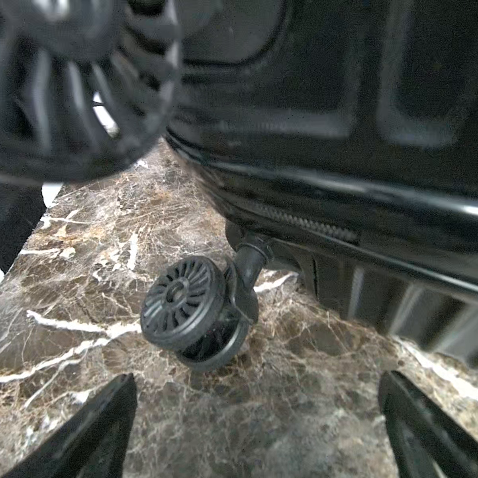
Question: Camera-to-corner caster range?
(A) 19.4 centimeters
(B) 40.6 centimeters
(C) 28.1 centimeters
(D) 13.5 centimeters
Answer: D

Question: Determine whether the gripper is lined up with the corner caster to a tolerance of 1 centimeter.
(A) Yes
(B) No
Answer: B

